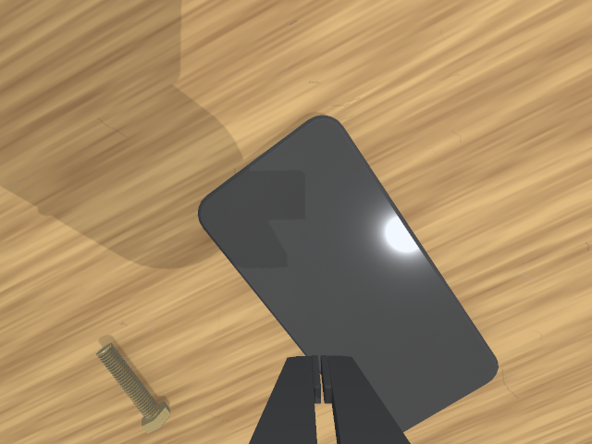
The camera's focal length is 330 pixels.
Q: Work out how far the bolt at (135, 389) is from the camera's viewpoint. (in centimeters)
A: 16.0 cm
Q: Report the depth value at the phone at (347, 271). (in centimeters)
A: 14.8 cm
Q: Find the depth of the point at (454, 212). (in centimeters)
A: 15.1 cm
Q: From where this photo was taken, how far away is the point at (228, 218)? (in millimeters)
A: 142 mm
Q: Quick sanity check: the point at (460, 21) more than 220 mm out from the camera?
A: no
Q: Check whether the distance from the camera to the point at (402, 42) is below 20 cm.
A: yes
